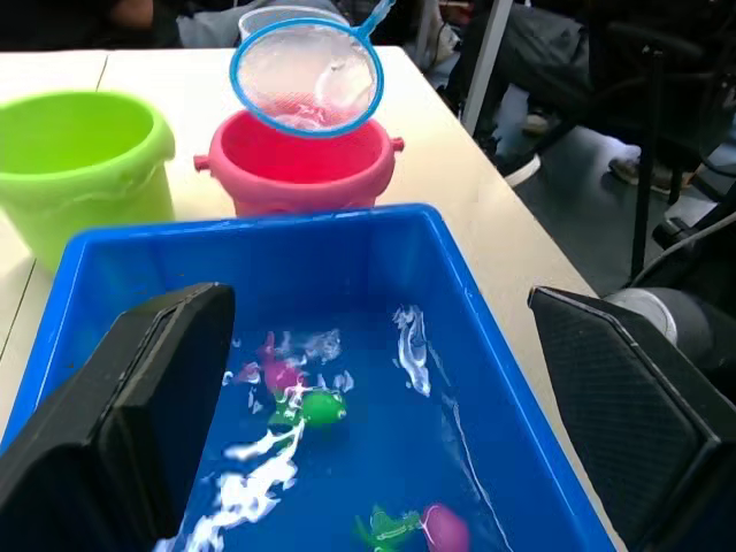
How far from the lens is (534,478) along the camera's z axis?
162 millimetres

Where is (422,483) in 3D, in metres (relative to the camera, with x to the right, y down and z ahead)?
(0.027, 0.096, 0.210)

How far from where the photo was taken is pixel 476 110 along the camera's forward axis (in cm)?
133.6

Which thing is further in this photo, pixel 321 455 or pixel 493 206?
pixel 493 206

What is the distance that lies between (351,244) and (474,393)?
99 millimetres

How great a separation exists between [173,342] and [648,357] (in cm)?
7.0

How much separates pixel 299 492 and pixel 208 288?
151 mm

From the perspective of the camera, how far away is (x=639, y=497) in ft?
0.213

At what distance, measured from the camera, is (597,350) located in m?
0.075

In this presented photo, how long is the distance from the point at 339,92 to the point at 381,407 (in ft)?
0.597

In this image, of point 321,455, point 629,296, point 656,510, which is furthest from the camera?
point 629,296

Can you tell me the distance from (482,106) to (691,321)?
1.144m

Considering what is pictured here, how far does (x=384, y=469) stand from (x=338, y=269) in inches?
4.17

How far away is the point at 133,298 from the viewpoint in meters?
0.240

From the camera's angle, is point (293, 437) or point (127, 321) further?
point (293, 437)

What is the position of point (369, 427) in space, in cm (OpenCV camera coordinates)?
(0.2, 7.6, 22.9)

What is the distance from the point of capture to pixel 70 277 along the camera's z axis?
197 millimetres

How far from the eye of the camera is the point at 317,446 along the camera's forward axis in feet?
0.720

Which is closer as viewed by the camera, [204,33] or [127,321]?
[127,321]

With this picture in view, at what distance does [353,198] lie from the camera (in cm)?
24.9

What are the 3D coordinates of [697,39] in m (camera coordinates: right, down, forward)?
(0.703, -0.503, 0.937)

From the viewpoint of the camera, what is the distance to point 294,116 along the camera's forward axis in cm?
27.0

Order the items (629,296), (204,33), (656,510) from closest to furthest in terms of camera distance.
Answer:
(656,510) < (629,296) < (204,33)
